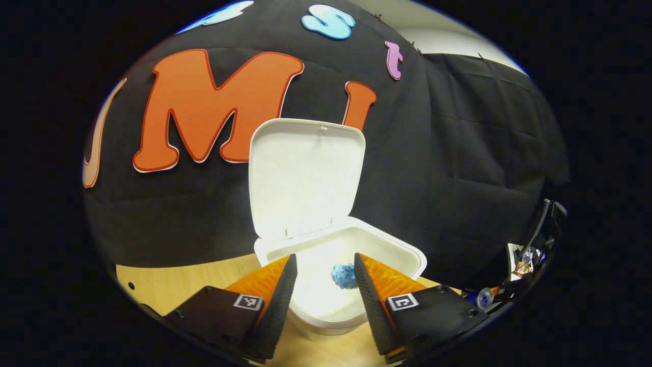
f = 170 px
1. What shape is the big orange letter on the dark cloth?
It is shaped like a capital M.
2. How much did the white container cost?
The photo doesn't show its price, so I can't tell.
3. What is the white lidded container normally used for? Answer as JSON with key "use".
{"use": "holding or storing things"}
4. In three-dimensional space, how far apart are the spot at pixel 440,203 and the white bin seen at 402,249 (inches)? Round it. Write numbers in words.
twenty-four inches
